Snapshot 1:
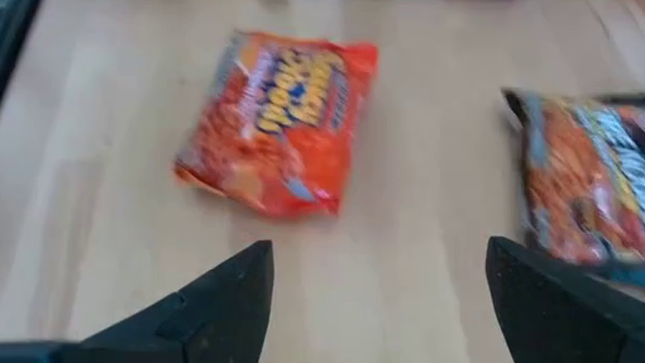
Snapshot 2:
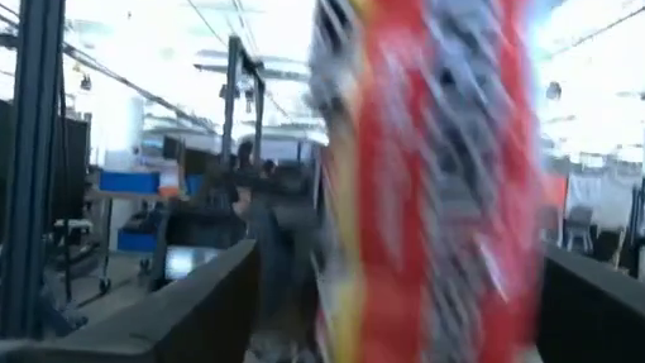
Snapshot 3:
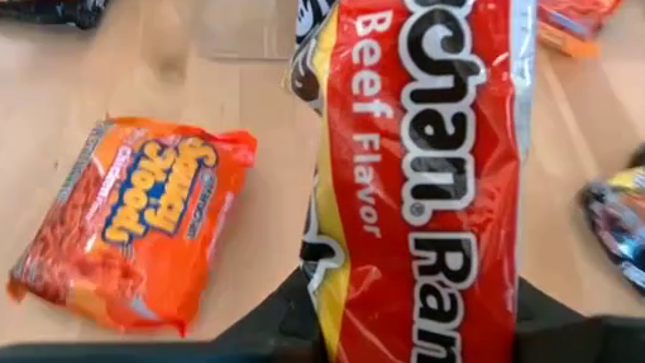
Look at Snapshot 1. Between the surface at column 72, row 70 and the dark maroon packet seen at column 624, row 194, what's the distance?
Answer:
Straight line: 41.1 cm.
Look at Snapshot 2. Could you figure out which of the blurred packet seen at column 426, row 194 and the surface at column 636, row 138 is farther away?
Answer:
The more distant is the surface at column 636, row 138.
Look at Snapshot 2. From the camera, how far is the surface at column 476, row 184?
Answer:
It's 7.4 cm away.
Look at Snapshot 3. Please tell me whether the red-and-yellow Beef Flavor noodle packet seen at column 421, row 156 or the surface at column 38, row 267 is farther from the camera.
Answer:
I think the surface at column 38, row 267.
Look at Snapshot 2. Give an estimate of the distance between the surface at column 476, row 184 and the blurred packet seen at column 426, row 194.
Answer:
It's about 0.9 cm.
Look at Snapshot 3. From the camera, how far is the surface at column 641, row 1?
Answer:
That's 39.4 cm.
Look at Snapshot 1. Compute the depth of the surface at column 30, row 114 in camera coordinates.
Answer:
The camera is 32.2 cm from the surface at column 30, row 114.
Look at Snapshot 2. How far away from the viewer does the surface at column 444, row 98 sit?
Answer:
Roughly 7.4 cm.
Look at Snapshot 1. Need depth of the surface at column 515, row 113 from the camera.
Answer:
28.9 cm from the camera.
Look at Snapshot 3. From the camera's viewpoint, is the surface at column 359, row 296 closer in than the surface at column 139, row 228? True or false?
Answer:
true
